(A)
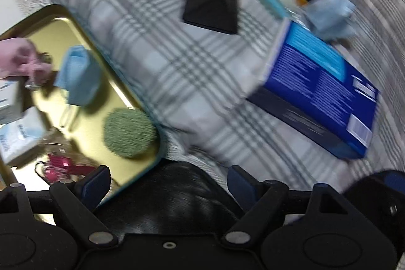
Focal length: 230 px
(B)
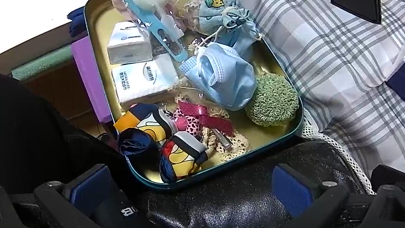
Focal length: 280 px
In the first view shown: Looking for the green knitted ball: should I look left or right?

Left

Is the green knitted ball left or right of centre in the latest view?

Right

